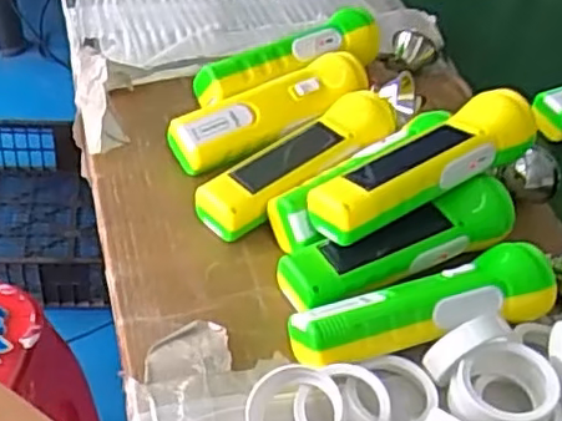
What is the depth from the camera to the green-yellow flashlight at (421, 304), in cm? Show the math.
Opposite edges: (287, 336), (556, 272)
Actual size parallel to the image plane ~ 16.4 cm
Size in pixels = sqrt((556 - 287)**2 + (336 - 272)**2) = 277 px
Focal length ~ 760 px
Depth = focal length * actual size / size in pixels = 760 * 16.4 / 277 = 45.0 cm
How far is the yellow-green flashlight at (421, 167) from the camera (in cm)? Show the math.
Opposite edges: (310, 221), (531, 106)
Actual size parallel to the image plane ~ 15.8 cm
Size in pixels = sqrt((531 - 310)**2 + (221 - 106)**2) = 249 px
Depth = focal length * actual size / size in pixels = 760 * 15.8 / 249 = 48.2 cm
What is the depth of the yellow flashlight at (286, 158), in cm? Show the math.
Opposite edges: (202, 223), (392, 105)
Actual size parallel to the image plane ~ 15.8 cm
Size in pixels = sqrt((392 - 202)**2 + (223 - 105)**2) = 224 px
Depth = focal length * actual size / size in pixels = 760 * 15.8 / 224 = 53.6 cm
